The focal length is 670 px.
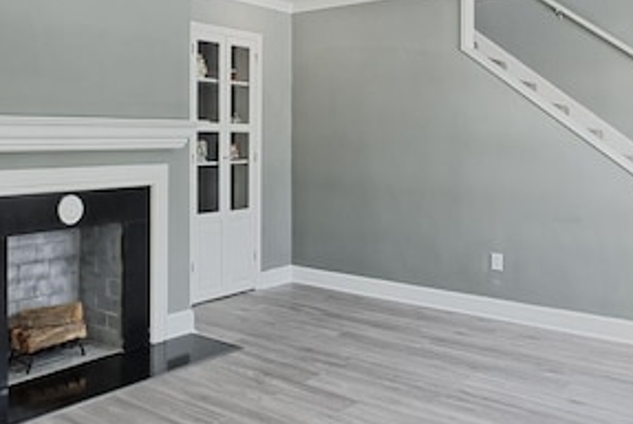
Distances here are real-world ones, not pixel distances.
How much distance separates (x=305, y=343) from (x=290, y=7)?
3.06m

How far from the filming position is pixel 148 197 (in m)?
4.19

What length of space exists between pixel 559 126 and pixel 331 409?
277 cm

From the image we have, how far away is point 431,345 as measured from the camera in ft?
15.4

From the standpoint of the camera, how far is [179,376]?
3798 millimetres

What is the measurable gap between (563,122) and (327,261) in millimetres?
2181

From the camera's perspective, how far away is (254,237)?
5823mm

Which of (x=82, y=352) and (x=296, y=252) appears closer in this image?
(x=82, y=352)

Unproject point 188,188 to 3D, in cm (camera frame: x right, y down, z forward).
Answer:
(-89, -16, 457)

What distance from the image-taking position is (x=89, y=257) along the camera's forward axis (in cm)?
426

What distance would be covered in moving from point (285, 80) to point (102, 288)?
8.99 ft

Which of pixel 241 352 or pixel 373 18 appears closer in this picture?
pixel 241 352

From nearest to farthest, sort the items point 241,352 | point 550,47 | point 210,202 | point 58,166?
1. point 58,166
2. point 241,352
3. point 210,202
4. point 550,47

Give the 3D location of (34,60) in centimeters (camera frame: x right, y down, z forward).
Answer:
(-153, -82, 337)

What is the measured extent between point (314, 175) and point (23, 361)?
315 centimetres

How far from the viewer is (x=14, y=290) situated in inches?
150

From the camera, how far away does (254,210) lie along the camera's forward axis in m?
5.78

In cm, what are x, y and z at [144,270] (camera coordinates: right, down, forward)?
(-110, 38, 421)

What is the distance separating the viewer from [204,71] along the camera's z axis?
5.27 metres

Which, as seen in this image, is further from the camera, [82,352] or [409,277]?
[409,277]

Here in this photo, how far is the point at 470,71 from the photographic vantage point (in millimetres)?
5380

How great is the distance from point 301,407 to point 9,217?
178cm

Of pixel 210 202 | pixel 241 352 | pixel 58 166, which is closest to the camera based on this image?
pixel 58 166
